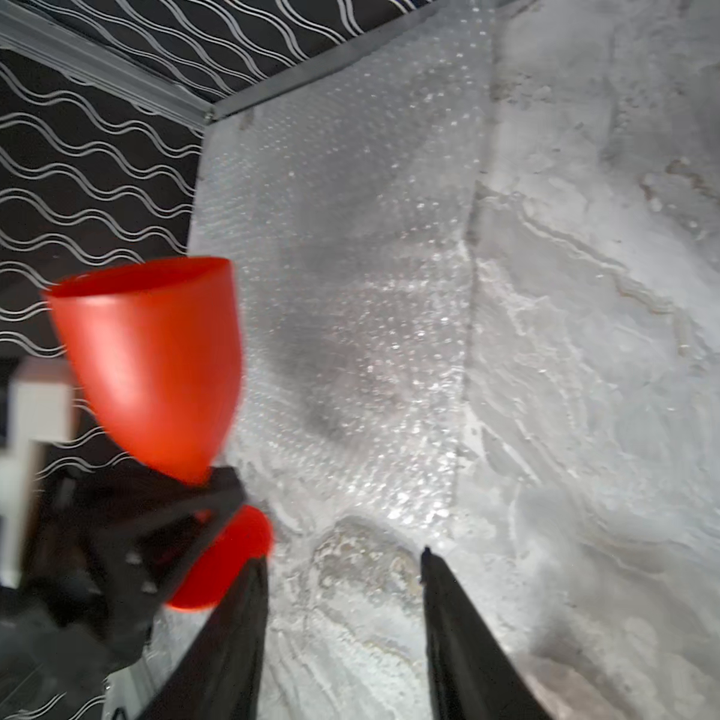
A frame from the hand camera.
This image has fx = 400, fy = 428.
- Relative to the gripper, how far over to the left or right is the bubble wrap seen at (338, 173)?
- left: 1.1cm
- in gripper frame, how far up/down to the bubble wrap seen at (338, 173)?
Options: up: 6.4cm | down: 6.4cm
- up: 6.4cm
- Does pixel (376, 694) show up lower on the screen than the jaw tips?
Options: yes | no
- yes
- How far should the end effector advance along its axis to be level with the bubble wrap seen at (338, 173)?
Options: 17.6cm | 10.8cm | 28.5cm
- 28.5cm
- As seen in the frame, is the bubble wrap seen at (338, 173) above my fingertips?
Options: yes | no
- yes
